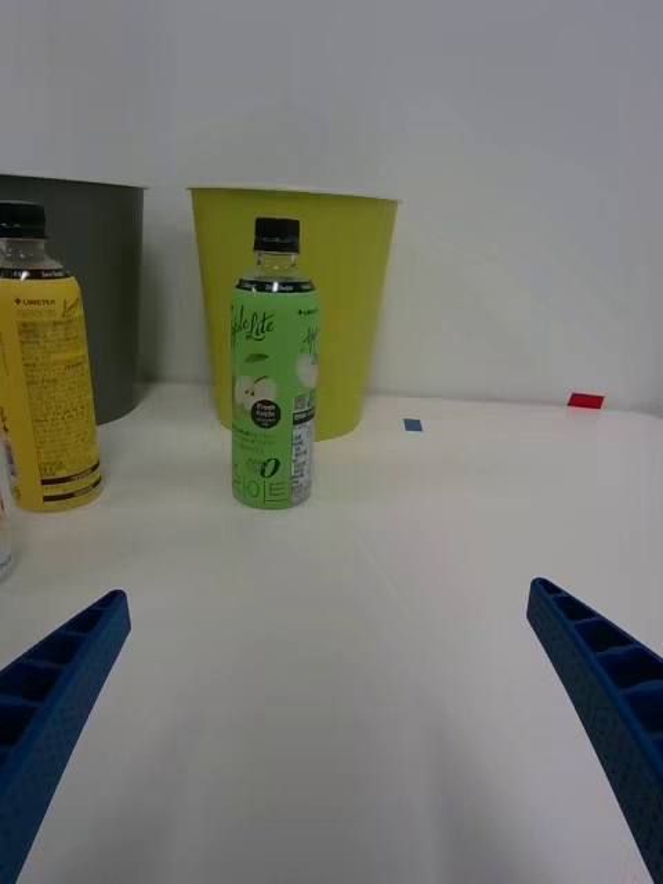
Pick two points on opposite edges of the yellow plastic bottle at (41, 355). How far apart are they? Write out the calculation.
True size ≈ 20.7 cm
Edge pixels: (27, 203), (57, 511)
Size in pixels = √((57 - 27)² + (511 - 203)²) = 309 px
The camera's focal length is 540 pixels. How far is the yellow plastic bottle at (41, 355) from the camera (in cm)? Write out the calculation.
Distance from the camera = focal length × true size / size in pixels = 540 × 20.7 / 309 = 36.2 cm
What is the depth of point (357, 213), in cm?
45.9
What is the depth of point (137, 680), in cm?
26.0
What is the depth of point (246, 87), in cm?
57.0
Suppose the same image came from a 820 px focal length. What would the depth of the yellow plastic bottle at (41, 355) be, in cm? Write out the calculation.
Distance from the camera = focal length × true size / size in pixels = 820 × 20.7 / 309 = 54.9 cm
